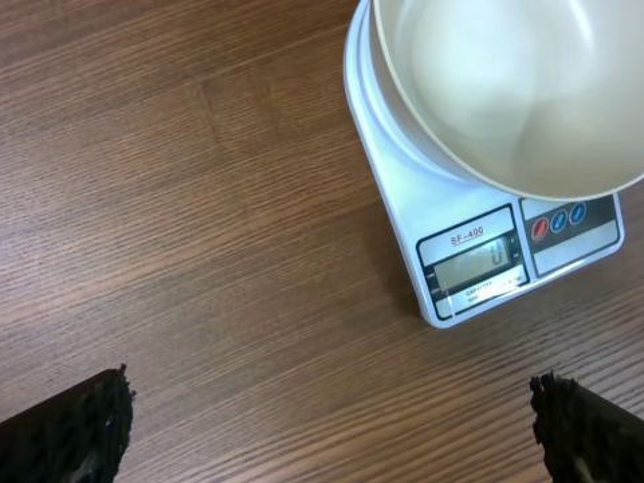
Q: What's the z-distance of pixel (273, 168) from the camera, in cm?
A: 26.8 cm
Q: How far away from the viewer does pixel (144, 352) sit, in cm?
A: 26.4 cm
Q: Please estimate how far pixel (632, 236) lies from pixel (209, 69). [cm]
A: 31.1 cm
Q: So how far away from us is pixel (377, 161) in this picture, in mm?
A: 254 mm
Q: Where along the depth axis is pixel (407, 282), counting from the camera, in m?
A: 0.282 m
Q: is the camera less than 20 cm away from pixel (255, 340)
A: no
